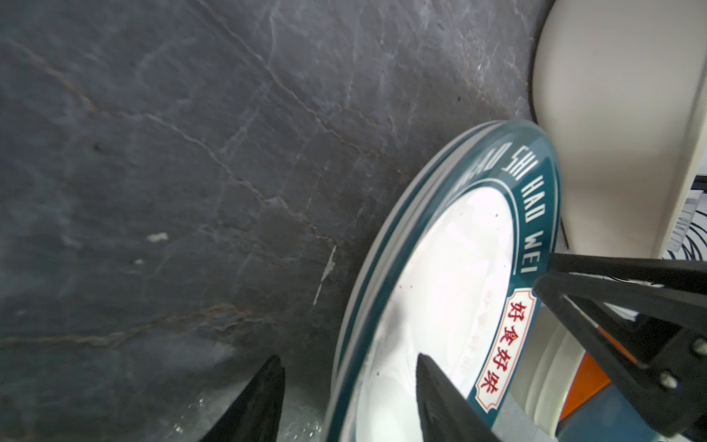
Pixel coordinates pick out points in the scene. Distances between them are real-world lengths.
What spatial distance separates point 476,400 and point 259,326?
0.584ft

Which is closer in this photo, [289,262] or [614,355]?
[289,262]

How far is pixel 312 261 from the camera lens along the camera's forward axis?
0.101 metres

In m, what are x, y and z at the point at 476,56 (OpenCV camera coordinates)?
(0.067, -0.084, 0.131)

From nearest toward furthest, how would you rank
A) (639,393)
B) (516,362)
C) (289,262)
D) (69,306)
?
(69,306) → (289,262) → (639,393) → (516,362)

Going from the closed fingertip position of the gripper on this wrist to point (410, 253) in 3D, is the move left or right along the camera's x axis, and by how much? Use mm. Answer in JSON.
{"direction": "right", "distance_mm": 20}

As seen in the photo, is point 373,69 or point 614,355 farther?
point 614,355

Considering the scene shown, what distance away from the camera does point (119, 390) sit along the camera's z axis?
72mm

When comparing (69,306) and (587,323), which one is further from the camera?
(587,323)

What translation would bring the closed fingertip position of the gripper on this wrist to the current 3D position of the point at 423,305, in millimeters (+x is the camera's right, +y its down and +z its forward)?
(39, -11, 36)

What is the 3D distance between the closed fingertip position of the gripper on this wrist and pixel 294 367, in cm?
2.9

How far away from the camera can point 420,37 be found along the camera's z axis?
0.107 metres

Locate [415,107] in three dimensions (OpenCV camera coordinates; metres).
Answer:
(0.030, -0.051, 0.114)

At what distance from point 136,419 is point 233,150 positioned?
3.31 inches

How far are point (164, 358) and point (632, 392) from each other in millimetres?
213

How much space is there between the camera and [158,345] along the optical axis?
0.076 m

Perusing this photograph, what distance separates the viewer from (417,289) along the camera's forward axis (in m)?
0.123

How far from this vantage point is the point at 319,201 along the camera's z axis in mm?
97

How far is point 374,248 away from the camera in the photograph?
3.46 inches

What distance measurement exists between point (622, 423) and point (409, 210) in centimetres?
23.3

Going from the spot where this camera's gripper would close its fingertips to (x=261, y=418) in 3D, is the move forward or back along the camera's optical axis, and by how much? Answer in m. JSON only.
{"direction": "back", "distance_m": 0.023}

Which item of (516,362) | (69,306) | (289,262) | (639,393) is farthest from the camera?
(516,362)

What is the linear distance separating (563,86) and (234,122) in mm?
189

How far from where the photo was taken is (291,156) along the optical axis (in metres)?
0.086

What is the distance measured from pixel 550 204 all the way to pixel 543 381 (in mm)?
151

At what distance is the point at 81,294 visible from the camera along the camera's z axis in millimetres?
63

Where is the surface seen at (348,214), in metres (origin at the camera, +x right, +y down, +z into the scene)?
(-0.001, -0.004, 0.106)
